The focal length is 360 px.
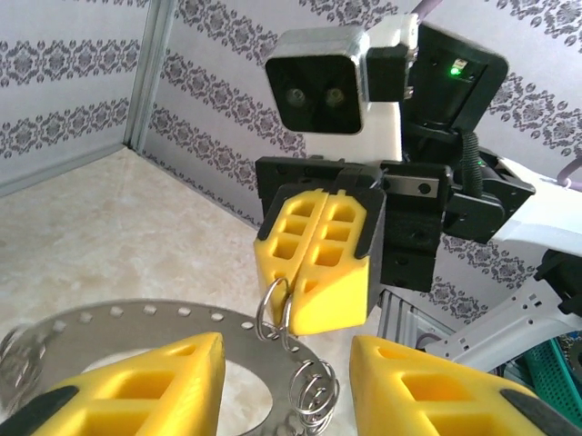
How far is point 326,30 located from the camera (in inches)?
6.04

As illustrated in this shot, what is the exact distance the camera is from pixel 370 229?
0.15 meters

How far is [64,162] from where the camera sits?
28.89 inches

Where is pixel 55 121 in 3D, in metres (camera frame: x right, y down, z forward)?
(-0.437, -0.190, 0.673)

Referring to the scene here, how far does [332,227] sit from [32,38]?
638mm

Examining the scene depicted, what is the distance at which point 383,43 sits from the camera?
147mm

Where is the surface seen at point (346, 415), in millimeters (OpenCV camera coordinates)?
(97, 310, 565)

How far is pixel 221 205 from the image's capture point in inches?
34.63

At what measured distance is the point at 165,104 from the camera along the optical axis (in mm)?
848

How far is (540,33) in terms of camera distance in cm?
56.3

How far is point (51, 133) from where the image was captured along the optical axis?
0.68 meters

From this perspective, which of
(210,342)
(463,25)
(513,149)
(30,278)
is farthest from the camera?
(513,149)

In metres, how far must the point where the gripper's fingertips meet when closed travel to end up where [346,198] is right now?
0.09

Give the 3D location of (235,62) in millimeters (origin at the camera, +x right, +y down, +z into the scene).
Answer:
(-104, -333, 747)

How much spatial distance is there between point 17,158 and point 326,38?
2.301 feet

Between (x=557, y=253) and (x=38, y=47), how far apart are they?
796 millimetres

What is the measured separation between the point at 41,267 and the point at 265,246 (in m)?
0.53

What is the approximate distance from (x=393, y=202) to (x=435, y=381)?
0.13 m

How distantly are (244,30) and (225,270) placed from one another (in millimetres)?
478

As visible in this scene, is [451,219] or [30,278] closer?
[451,219]

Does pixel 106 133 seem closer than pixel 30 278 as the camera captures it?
No

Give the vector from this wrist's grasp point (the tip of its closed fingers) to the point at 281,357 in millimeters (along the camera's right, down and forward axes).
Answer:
(-2, 18, 42)

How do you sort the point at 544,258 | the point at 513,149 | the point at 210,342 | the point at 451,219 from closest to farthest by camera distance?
the point at 210,342
the point at 451,219
the point at 544,258
the point at 513,149

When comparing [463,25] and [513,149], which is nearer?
[463,25]

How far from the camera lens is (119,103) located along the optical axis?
0.81 meters

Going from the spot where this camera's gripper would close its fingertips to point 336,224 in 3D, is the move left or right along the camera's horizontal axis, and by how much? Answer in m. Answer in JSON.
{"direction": "right", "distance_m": 0.022}

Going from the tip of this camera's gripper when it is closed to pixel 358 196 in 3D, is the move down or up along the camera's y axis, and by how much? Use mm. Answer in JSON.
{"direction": "up", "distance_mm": 45}
